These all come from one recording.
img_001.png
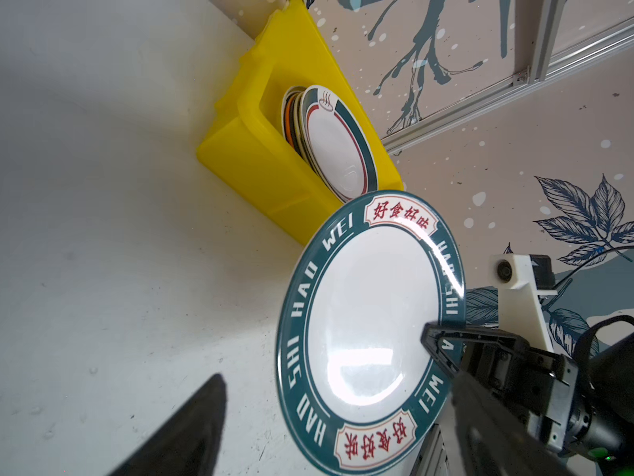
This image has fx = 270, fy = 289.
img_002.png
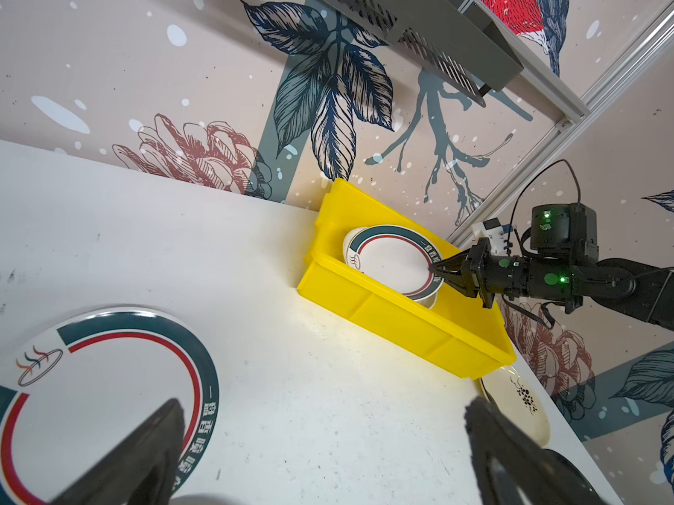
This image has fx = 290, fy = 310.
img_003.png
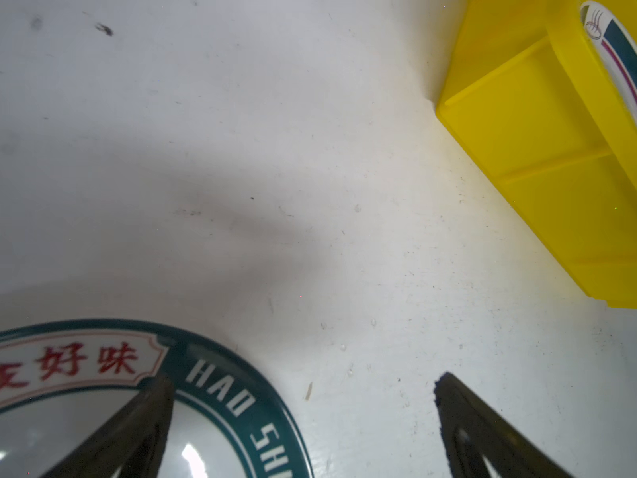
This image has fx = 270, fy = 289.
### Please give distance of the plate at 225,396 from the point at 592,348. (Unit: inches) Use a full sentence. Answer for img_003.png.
Measured in 3D, the distance from the plate at 225,396 to the point at 592,348 is 17.8 inches.

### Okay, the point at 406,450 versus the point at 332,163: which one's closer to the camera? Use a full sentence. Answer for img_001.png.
Between the point at 406,450 and the point at 332,163, the one closer to the camera is the point at 406,450.

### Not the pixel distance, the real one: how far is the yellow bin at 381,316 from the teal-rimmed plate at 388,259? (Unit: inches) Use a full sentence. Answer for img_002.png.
The yellow bin at 381,316 and the teal-rimmed plate at 388,259 sit about 5.6 inches from each other.

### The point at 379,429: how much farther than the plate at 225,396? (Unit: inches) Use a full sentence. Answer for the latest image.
The camera's distance to the point at 379,429 is greater than its distance to the plate at 225,396 by 2.1 inches.

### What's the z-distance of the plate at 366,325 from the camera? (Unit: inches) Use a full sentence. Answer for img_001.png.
The plate at 366,325 has a depth from the camera of 7.7 inches.

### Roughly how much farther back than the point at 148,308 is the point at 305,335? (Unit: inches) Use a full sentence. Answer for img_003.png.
Along the depth axis, the point at 305,335 lies beyond the point at 148,308 by 1.5 inches.

